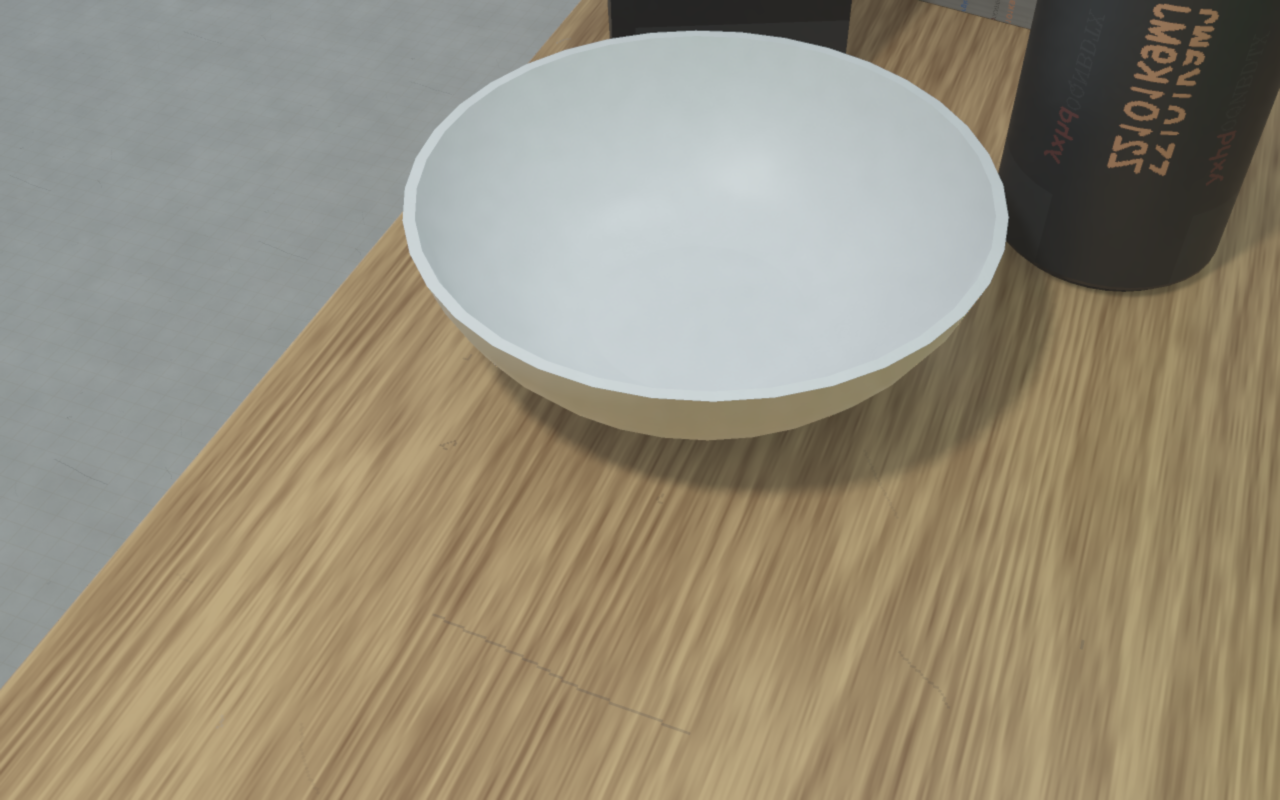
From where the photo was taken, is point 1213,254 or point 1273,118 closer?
point 1213,254

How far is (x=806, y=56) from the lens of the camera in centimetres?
38.2

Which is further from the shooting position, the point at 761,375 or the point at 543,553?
the point at 761,375

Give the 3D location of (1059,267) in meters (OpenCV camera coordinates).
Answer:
(0.120, -0.038, 0.376)

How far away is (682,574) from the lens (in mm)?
311

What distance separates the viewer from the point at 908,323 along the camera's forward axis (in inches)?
13.52

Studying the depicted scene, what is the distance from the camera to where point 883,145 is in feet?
1.231

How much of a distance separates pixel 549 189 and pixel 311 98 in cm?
127.3

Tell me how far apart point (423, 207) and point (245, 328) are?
100.4cm

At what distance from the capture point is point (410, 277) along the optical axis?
1.269 feet

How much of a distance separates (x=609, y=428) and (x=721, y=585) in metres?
0.057

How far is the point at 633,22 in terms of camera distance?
16.89 inches

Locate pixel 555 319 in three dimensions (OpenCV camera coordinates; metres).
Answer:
(-0.023, -0.022, 0.366)

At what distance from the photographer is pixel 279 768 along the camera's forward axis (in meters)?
0.277

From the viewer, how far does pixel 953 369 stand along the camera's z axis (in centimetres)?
35.8

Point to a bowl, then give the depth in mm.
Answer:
(704, 229), 393 mm

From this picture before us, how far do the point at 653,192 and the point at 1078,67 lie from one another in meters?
0.125

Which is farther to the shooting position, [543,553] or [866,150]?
[866,150]
